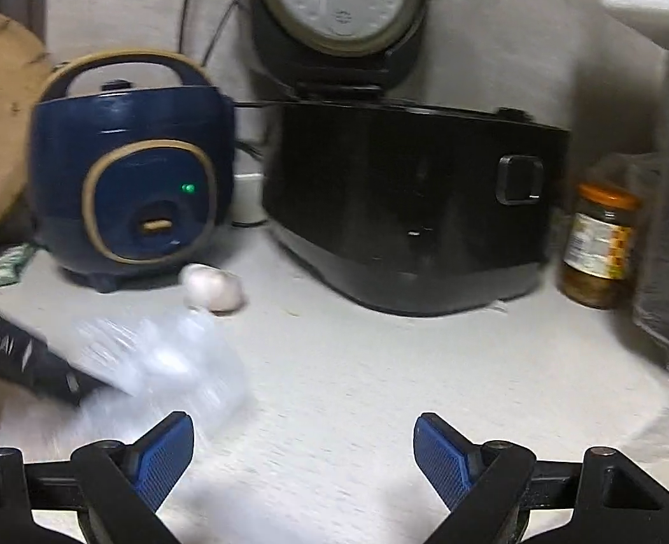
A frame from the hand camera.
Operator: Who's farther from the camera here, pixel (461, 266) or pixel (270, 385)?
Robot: pixel (461, 266)
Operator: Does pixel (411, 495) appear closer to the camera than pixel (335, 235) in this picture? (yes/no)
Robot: yes
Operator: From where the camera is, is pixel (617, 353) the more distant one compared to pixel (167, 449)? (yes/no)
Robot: yes
